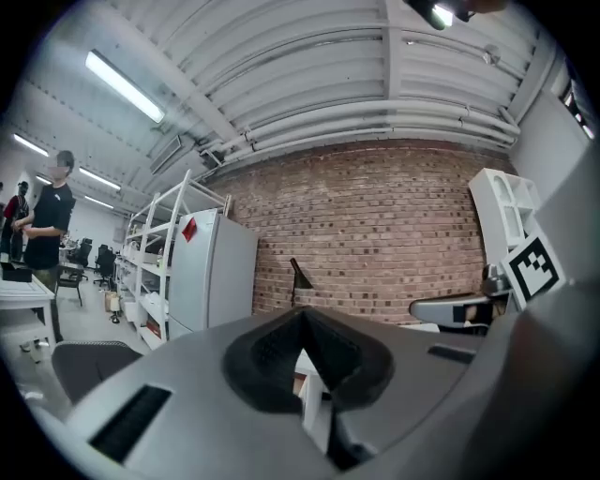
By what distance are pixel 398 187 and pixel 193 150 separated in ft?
8.058

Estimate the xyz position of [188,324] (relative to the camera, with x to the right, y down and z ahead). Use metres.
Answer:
(-0.758, 0.581, 0.724)

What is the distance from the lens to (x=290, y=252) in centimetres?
126.4

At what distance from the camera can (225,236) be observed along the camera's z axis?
3.089 feet

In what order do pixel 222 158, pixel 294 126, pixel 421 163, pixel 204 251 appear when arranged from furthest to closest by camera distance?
pixel 222 158, pixel 294 126, pixel 421 163, pixel 204 251

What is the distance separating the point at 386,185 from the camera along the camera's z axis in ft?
3.674

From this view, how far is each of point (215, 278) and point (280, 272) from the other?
1.860 feet

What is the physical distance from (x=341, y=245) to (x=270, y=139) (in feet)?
4.379

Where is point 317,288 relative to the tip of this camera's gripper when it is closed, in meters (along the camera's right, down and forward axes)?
(0.128, 0.347, 1.008)

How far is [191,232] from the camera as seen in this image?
2.861 ft

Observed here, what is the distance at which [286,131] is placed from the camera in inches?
54.01

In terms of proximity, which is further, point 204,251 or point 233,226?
point 233,226

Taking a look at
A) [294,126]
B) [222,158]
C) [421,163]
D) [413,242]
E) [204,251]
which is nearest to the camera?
[204,251]

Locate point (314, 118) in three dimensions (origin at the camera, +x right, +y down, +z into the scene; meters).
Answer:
(0.128, -1.124, 1.074)

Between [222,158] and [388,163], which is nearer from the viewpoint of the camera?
[388,163]

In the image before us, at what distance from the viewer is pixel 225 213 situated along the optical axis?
1530 mm

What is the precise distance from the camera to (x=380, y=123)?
102.9 cm

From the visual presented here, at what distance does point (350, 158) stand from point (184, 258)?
1.726 metres

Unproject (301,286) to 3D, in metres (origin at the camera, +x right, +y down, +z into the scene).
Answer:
(0.005, 0.325, 0.948)

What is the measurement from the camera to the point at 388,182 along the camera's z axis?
1.119 m

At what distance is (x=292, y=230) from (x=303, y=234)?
4.47 inches

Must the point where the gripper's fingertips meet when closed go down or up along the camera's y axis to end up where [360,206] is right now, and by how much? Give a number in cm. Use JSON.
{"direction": "up", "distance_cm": 33.8}

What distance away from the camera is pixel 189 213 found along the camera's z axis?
110.4 cm

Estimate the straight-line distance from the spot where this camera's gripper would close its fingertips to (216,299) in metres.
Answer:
0.984

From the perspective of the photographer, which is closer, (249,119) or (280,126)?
(280,126)

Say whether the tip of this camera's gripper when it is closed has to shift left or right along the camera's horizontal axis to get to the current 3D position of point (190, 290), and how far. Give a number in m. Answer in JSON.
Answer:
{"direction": "left", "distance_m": 0.743}

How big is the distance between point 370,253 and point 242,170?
1.887 meters
